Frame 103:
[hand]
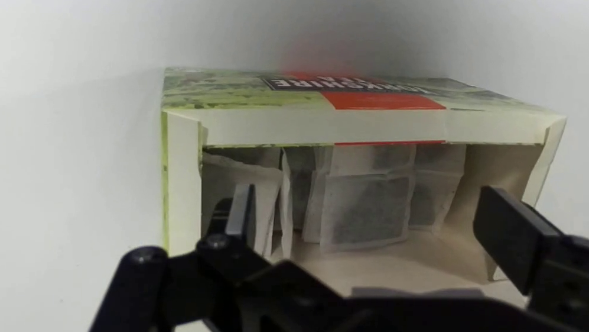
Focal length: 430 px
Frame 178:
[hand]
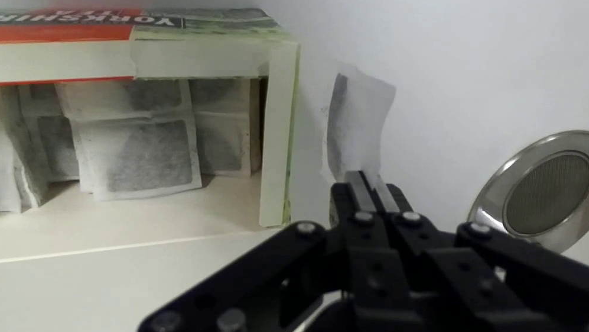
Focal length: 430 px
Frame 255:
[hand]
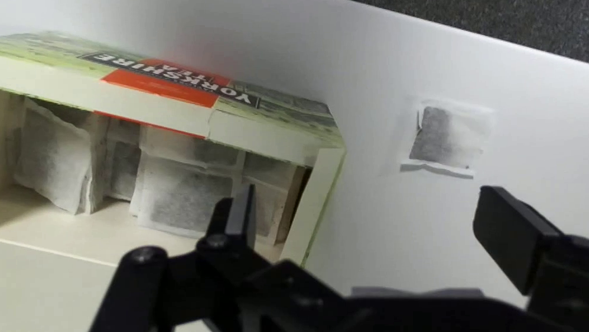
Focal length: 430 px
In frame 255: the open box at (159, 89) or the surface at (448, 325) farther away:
The open box at (159, 89)
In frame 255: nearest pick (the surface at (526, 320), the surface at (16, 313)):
The surface at (526, 320)
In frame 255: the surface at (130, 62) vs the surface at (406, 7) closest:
The surface at (130, 62)
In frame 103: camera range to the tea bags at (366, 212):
0.328m
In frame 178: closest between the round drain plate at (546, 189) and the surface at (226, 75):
The surface at (226, 75)
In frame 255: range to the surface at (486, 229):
0.159m
